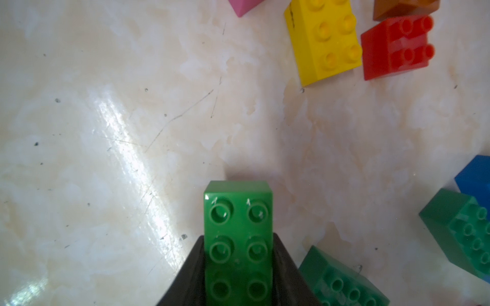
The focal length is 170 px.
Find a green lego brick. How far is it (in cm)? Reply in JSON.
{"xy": [237, 202], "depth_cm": 8.1}
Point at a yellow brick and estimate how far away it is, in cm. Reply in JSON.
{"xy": [320, 21], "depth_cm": 9.7}
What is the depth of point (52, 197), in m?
0.100
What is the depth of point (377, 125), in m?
0.136
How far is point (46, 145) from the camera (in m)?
0.097
